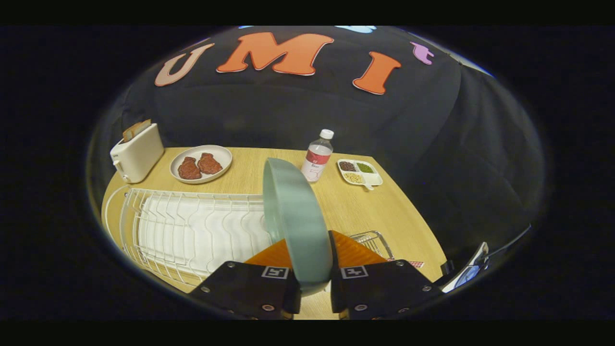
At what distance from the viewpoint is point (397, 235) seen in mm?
377

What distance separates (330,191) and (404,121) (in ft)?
1.89

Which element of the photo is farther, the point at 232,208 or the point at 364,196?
the point at 364,196

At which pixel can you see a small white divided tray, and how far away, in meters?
(360, 173), 0.544 meters

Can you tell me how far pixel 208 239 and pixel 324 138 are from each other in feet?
1.21

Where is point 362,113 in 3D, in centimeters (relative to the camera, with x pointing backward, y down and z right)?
(-59.3, -32.5, 22.1)

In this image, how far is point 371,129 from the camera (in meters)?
0.66

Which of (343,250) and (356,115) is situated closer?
(343,250)

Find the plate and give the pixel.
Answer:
(294, 218)

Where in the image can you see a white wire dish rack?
(192,231)

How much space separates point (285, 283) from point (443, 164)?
1.00 m

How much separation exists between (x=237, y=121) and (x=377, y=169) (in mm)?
637

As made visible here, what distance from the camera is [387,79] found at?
47.0cm

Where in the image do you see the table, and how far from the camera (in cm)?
[365,211], 42.4 cm

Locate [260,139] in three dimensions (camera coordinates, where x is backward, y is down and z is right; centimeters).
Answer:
(-62.2, -19.3, -21.3)

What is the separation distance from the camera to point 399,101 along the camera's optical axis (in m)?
0.55

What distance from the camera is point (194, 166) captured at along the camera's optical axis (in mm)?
370

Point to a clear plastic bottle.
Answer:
[317, 157]

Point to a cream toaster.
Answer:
[138, 153]

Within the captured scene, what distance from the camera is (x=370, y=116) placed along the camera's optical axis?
605mm

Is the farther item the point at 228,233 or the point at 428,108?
the point at 428,108

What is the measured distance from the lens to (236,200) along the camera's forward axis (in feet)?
1.06

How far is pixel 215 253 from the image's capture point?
0.23 m
